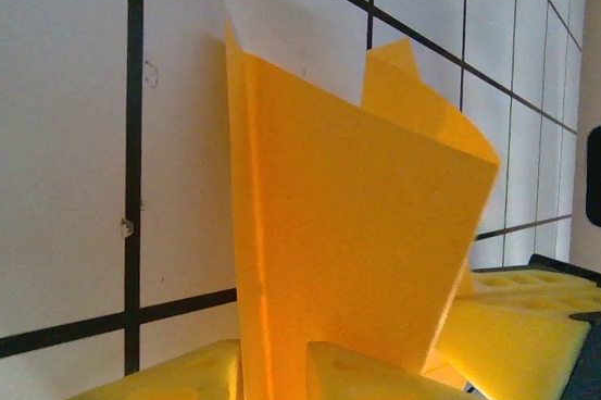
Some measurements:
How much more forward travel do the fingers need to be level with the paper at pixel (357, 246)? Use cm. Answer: Still 0.6cm.
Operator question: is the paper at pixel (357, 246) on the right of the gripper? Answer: yes
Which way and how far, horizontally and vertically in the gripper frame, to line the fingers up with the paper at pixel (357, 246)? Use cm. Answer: You'd move 1.7cm right and 2.6cm up.
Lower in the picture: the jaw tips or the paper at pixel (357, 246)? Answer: The jaw tips are lower in the picture.
